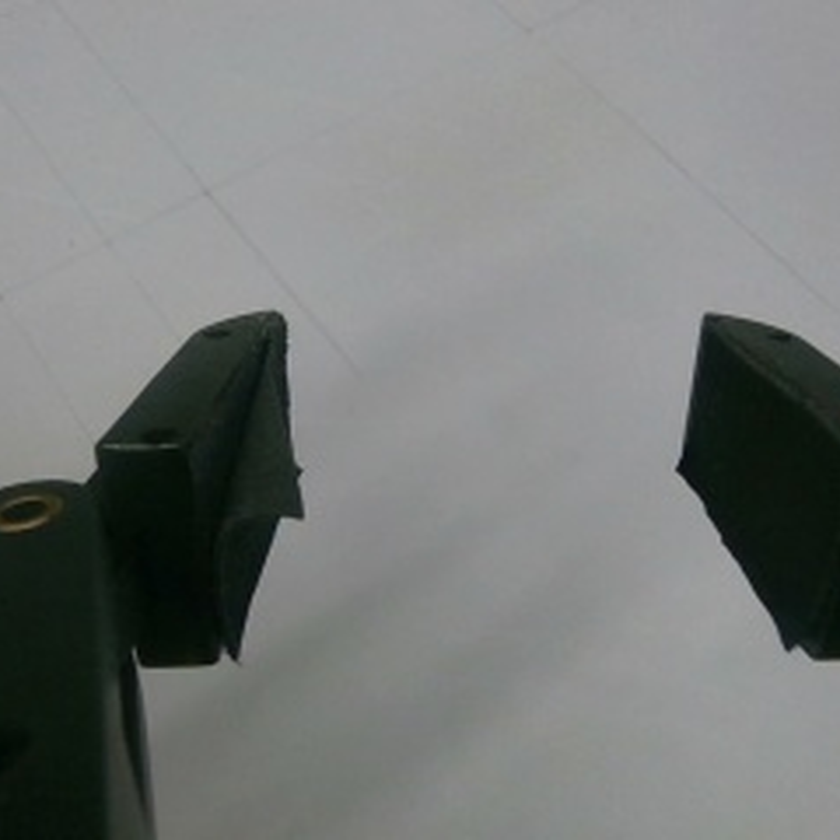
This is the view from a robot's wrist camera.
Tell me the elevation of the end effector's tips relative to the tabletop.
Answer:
7.8 cm
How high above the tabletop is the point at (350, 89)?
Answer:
0.0 cm
